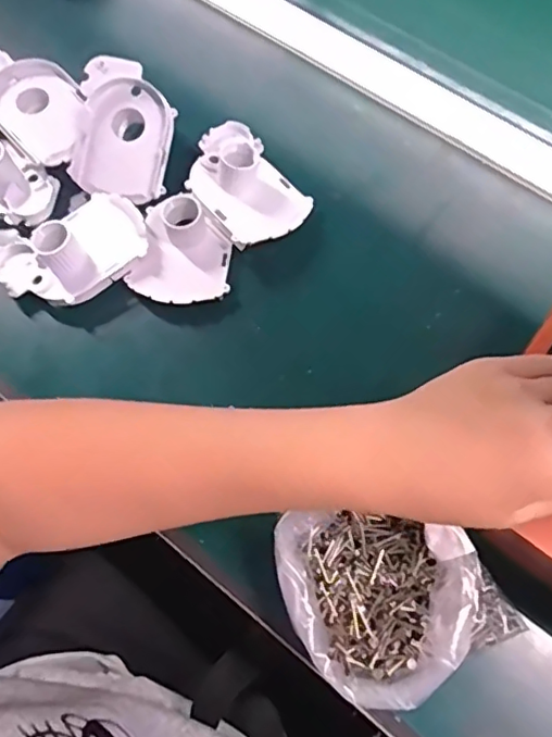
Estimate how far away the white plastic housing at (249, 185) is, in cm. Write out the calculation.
Endpoints: (202, 135), (289, 233)
True size ≈ 9.2 cm
Apparent size = √((289 − 202)² + (233 − 135)²) = 131 px
Focal length ≈ 610 px
Distance = focal length × true size / apparent size = 610 × 9.2 / 131 = 42.8 cm
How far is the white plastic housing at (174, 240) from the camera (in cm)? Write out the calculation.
Endpoints: (179, 193), (179, 304)
True size ≈ 7.6 cm
Apparent size = 304 − 193 = 111 px
Distance = focal length × true size / apparent size = 610 × 7.6 / 111 = 41.8 cm
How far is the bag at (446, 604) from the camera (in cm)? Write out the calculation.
Endpoints: (279, 587), (485, 587)
True size ≈ 11.1 cm
Apparent size = 485 − 279 = 206 px
Distance = focal length × true size / apparent size = 610 × 11.1 / 206 = 32.9 cm
